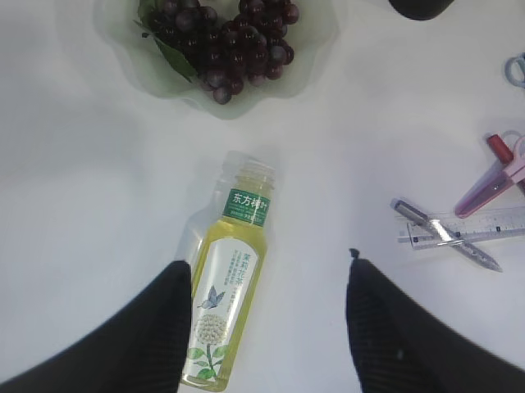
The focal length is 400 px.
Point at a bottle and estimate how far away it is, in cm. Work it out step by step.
Position in the image: (229, 303)
Endpoints: (195, 265), (256, 283)
Apparent size = √((256 − 195)² + (283 − 265)²) = 64 px
True size ≈ 5.6 cm
Distance = focal length × true size ÷ apparent size = 400 × 5.6 ÷ 64 = 35.0 cm
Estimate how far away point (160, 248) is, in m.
0.405
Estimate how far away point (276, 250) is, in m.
0.416
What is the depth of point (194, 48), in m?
0.378
